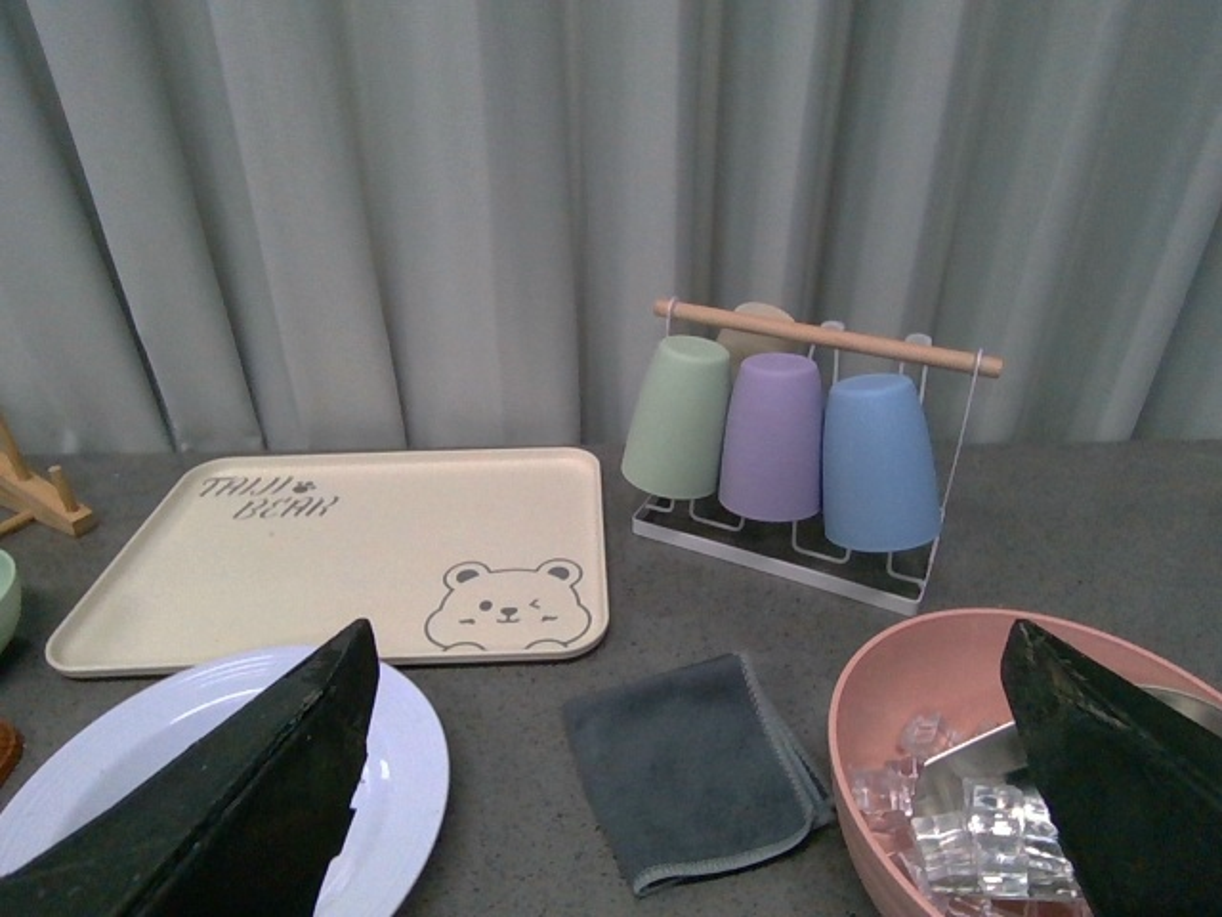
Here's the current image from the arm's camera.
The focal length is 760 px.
What distance separates the plate located at [411, 784] from the camera?
A) 18.9 cm
B) 56.8 cm
C) 39.3 cm
D) 27.2 cm
C
Tell me the width of the grey cloth located at [692, 767] in the real world.
A) 12.3 cm
B) 7.5 cm
A
What is the depth value of the grey cloth located at [692, 767]?
A) 42.5 cm
B) 28.1 cm
A
